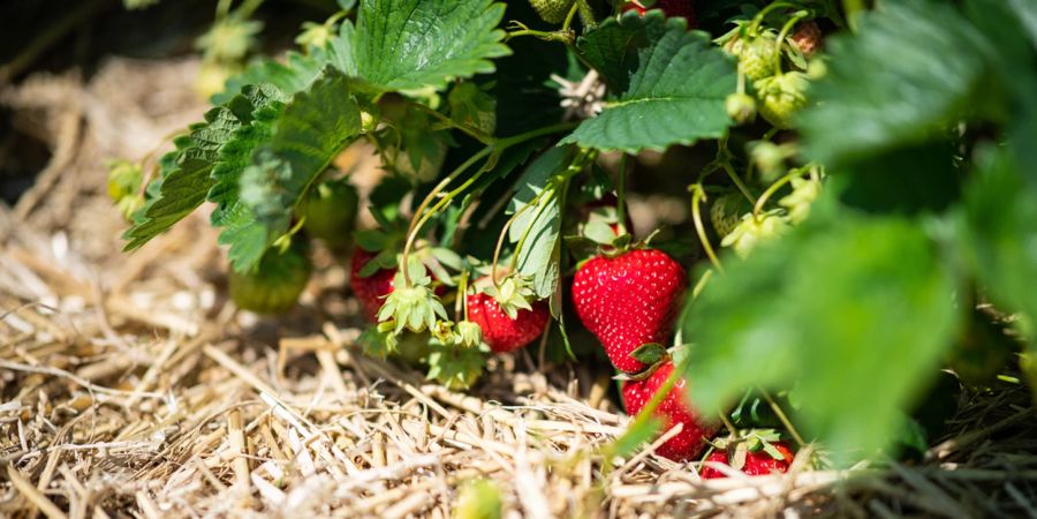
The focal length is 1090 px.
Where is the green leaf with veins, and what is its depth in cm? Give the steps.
Pixel: (829, 325)
Edge pixels: (690, 353), (955, 305)
Size in the image = sqrt((955 - 690)^2 + (353 - 305)^2) = 269 px
True size ≈ 5.9 cm
Distance = focal length * true size / size in the image = 1090 * 5.9 / 269 = 23.9 cm
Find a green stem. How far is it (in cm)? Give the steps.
Pixel: (429, 198)
Edge pixels: (403, 280), (486, 147)
Size in the image = sqrt((486 - 403)^2 + (280 - 147)^2) = 157 px
True size ≈ 4.9 cm
Distance = focal length * true size / size in the image = 1090 * 4.9 / 157 = 34.0 cm
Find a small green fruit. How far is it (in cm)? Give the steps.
Pixel: (272, 281)
Edge pixels: (235, 303), (309, 260)
Size in the image = sqrt((309 - 235)^2 + (303 - 260)^2) = 86 px
True size ≈ 3.1 cm
Distance = focal length * true size / size in the image = 1090 * 3.1 / 86 = 39.3 cm
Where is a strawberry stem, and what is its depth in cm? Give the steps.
Pixel: (471, 180)
Edge pixels: (400, 261), (577, 122)
Size in the image = sqrt((577 - 400)^2 + (261 - 122)^2) = 225 px
True size ≈ 7.1 cm
Distance = focal length * true size / size in the image = 1090 * 7.1 / 225 = 34.4 cm
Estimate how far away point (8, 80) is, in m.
0.522
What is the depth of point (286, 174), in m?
0.297
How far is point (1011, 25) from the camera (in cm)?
24.8
